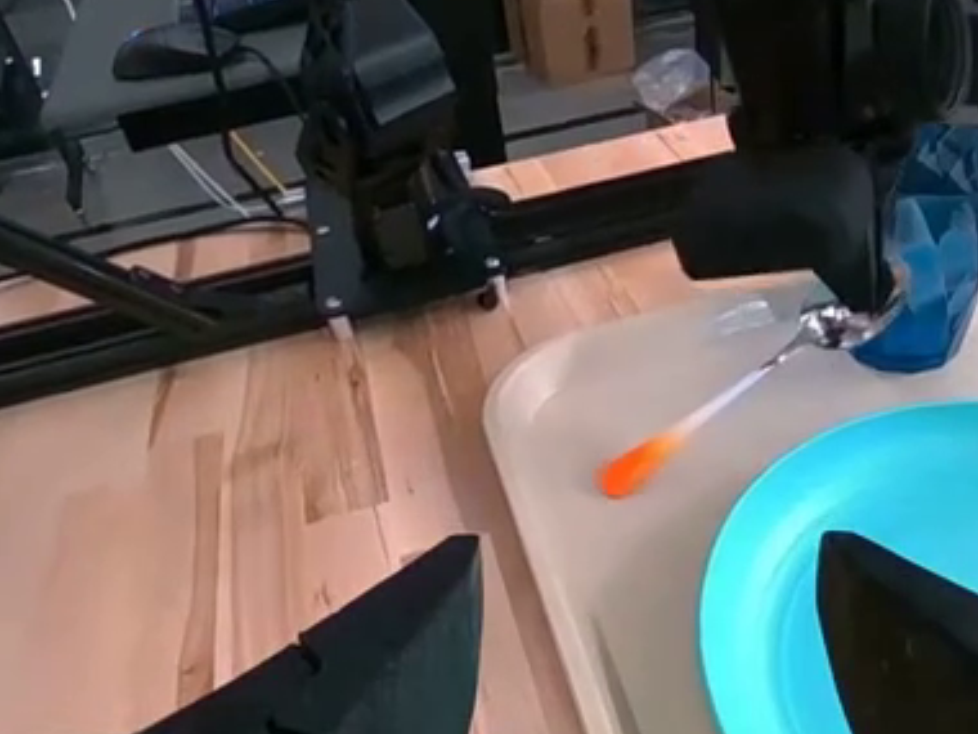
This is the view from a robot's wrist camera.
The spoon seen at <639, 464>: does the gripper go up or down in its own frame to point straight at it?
Down.

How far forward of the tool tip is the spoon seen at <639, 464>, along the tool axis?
~29.2 centimetres.

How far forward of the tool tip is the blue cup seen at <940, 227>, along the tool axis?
~29.1 centimetres.

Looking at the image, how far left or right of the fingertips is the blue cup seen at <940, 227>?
15.1 centimetres right.

